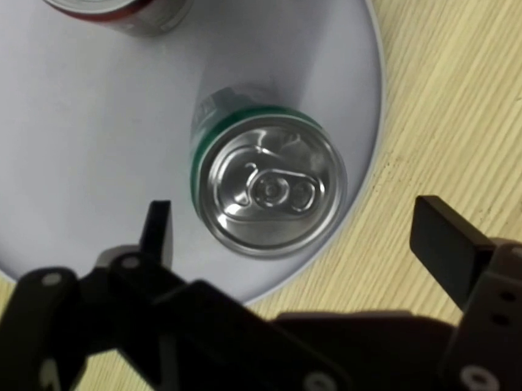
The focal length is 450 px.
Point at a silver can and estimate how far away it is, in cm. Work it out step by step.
Pixel: (268, 171)
Endpoints: (191, 171), (344, 171)
Apparent size = 344 − 191 = 153 px
Real size ≈ 5.4 cm
Distance = focal length × real size / apparent size = 450 × 5.4 / 153 = 15.9 cm
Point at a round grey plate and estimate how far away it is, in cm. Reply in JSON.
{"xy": [48, 101], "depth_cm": 25.7}
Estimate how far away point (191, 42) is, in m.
0.246
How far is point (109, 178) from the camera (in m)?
0.268
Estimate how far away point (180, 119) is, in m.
0.257
